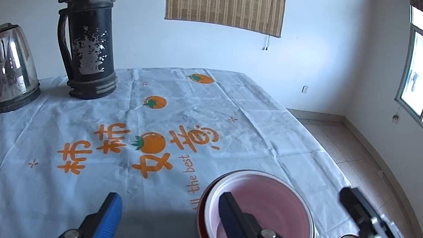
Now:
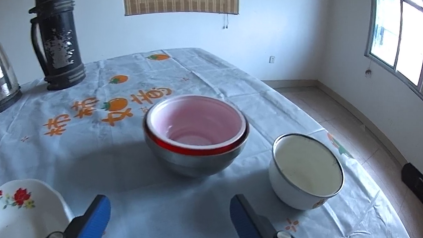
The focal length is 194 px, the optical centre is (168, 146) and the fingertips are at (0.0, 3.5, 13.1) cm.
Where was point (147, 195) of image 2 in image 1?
out of view
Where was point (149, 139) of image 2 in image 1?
out of view
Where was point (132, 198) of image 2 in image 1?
out of view
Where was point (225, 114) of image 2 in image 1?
[290, 206]
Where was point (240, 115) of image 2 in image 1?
[306, 211]
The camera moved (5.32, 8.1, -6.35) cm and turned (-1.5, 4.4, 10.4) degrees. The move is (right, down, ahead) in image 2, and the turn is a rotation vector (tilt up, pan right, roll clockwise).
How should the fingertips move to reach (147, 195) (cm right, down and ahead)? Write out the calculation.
Same point in image 1: out of view, so can't triangulate
Estimated depth ~ 22.2 cm
Right of the camera = (x - centre x) * depth / focal length = (147 - 168) * 22.2 / 194 = -2.4 cm
Down from the camera = (y - centre y) * depth / focal length = (195 - 146) * 22.2 / 194 = 5.6 cm
Offset = (right, down, depth) - fingertips = (-2.4, 5.6, 22.2) - (0.0, 3.5, 13.1) = (-2.4, 2.1, 9.1) cm
If I closed now, would that point be between the fingertips? no
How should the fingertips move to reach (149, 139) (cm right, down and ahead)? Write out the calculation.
Same point in image 1: out of view, so can't triangulate
Estimated depth ~ 20.9 cm
Right of the camera = (x - centre x) * depth / focal length = (149 - 168) * 20.9 / 194 = -2.0 cm
Down from the camera = (y - centre y) * depth / focal length = (139 - 146) * 20.9 / 194 = -0.8 cm
Offset = (right, down, depth) - fingertips = (-2.0, -0.8, 20.9) - (0.0, 3.5, 13.1) = (-2.0, -4.3, 7.8) cm
If I closed now, would that point be between the fingertips? no
